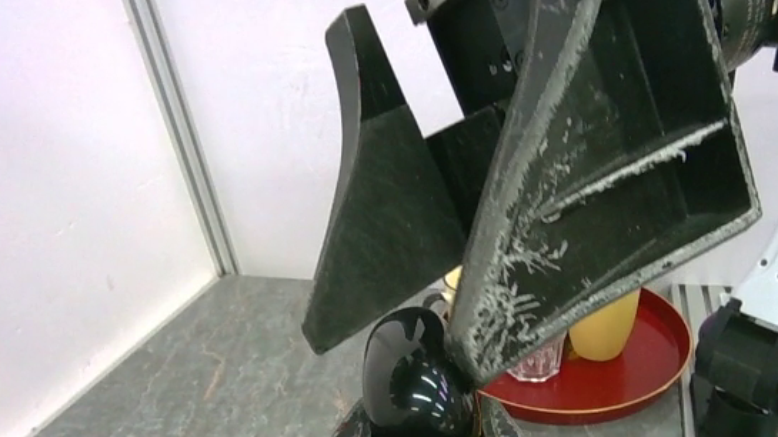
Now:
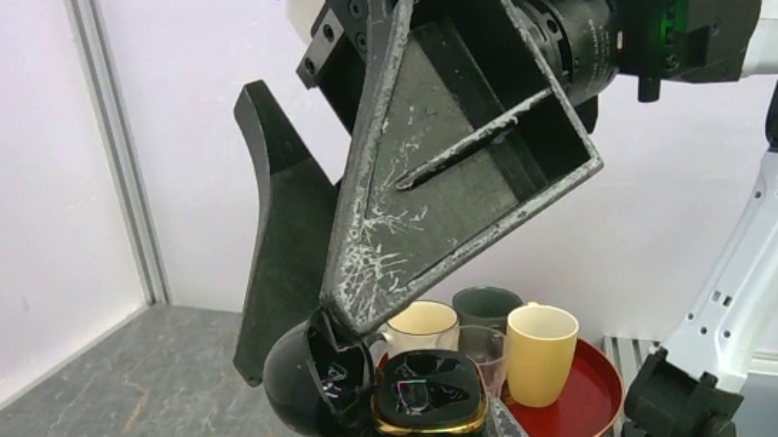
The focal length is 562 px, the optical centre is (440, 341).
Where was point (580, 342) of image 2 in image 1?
[644, 291]
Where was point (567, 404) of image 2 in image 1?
[632, 356]
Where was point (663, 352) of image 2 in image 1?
[736, 302]
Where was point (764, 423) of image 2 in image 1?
out of view
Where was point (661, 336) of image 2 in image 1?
[732, 281]
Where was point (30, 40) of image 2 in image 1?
[91, 29]
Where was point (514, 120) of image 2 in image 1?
moved
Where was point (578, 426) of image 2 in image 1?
[644, 378]
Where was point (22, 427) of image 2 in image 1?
[117, 397]
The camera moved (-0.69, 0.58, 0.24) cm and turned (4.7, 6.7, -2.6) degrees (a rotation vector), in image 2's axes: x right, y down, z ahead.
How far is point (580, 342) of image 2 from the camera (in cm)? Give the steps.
In image 1: (644, 291)
Lens distortion: small
With the camera's turn undone = (644, 291) rotated by (-4.7, -6.7, 2.6) degrees = (573, 346)
Shift in x = 573 - 580 = -7 px, too small to triangulate
Depth ~ 75.5 cm
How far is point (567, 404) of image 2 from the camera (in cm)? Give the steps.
In image 1: (632, 356)
Lens distortion: small
With the camera's turn undone = (632, 356) rotated by (-4.7, -6.7, 2.6) degrees = (560, 408)
Shift in x = 560 - 567 = -7 px, too small to triangulate
Depth ~ 67.7 cm
